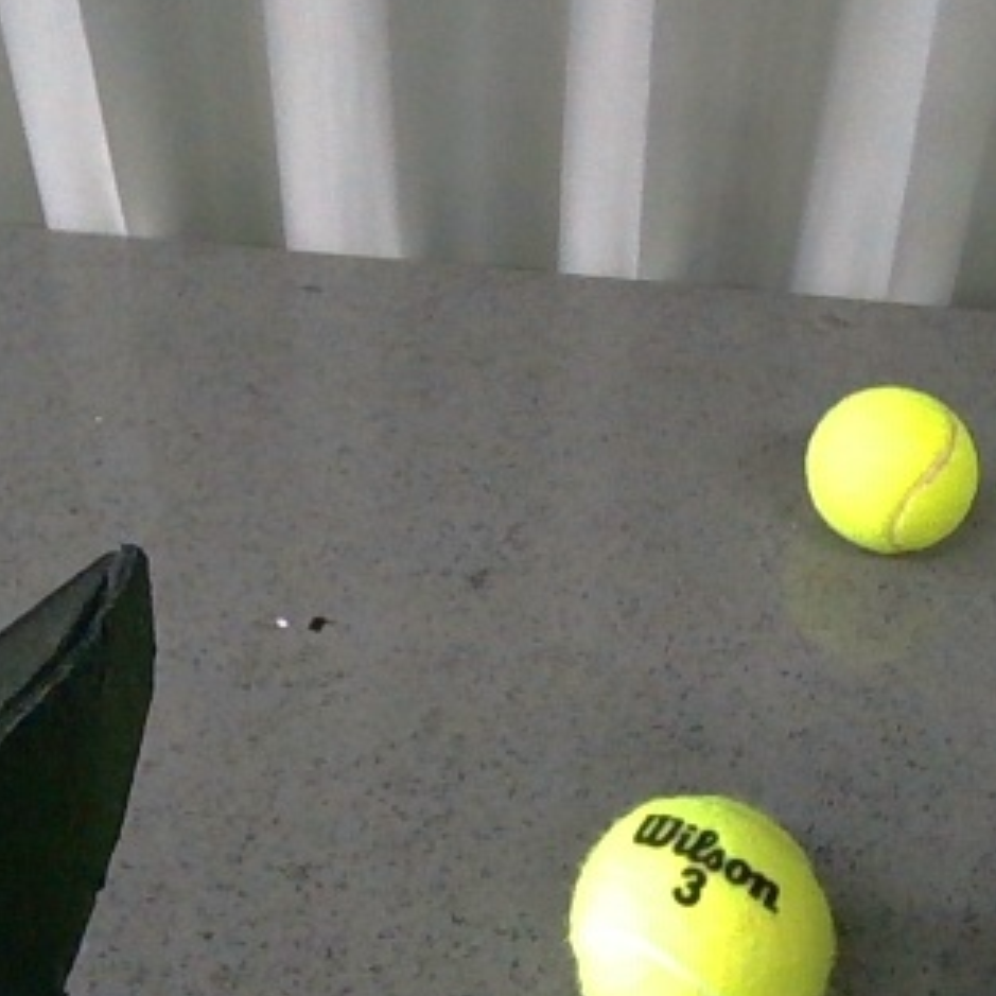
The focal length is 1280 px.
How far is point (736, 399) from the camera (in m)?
0.61
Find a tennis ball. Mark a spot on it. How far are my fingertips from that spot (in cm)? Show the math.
Where the fingertips would meet: at (657, 604), depth ≈ 10.2 cm
Tennis ball: at (698, 933), depth ≈ 30.7 cm
Ahead = object depth - fingertip depth = 30.7 - 10.2 = 20.5 cm
Right of the fingertips ≈ 2.8 cm
Down from the fingertips ≈ 12.3 cm
Distance = sqrt(ahead^2 + right^2 + down^2) = sqrt(20.5^2 + 2.8^2 + 12.3^2) = 24.1 cm
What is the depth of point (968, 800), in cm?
41.1
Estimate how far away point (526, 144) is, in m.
0.68
